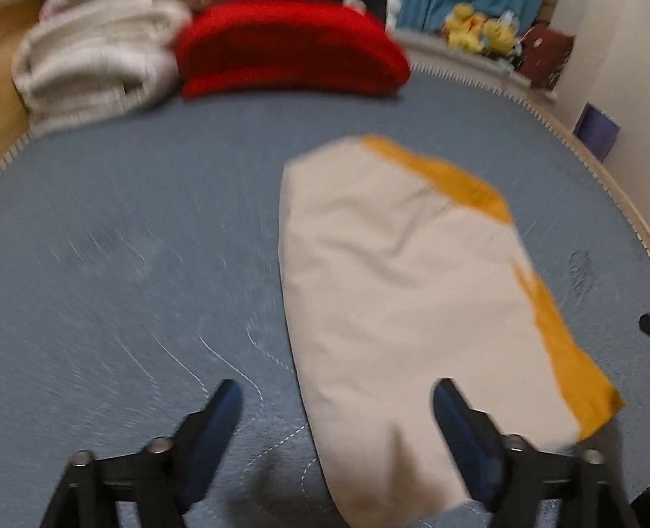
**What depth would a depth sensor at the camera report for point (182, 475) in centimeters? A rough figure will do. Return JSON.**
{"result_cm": 6}

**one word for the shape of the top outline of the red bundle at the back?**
rounded

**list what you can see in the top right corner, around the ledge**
Yellow plush toys, a dark red item, a blue cloth behind them and a small purple item by the wall.

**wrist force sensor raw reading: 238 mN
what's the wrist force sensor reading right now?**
The wrist force sensor reads 238 mN.

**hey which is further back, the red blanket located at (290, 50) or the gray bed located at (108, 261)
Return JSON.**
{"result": "red blanket"}

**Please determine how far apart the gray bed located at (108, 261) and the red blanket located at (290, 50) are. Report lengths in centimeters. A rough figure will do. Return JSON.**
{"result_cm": 58}

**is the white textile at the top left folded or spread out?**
folded up

